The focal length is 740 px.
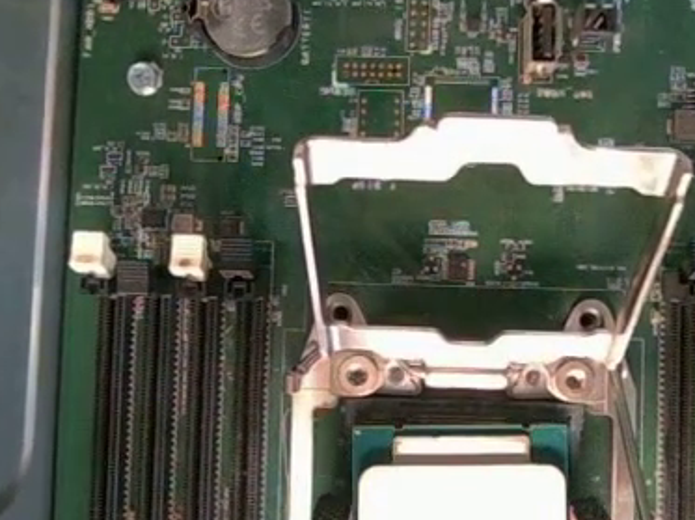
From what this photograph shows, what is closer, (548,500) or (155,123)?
(548,500)

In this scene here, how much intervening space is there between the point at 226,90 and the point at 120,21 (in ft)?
0.098

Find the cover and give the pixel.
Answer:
[483, 151]

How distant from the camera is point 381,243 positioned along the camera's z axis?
0.166 m

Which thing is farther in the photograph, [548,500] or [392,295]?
[392,295]

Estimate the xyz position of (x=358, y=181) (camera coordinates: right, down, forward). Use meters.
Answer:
(0.003, -0.018, 0.166)

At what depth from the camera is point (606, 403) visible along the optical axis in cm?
15.8

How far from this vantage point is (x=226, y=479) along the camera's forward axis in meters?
0.167

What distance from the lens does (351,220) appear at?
0.546ft

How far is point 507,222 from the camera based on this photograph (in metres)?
0.162

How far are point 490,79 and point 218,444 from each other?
0.101 meters

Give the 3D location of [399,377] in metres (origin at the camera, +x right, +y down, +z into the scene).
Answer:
(0.011, 0.025, 0.159)

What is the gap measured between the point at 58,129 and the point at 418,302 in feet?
0.293

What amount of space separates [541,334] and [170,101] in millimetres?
98

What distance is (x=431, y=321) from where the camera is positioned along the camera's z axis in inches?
6.47

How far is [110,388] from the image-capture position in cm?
17.0

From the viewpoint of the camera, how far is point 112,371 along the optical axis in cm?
17.0

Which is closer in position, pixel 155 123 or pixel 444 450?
pixel 444 450
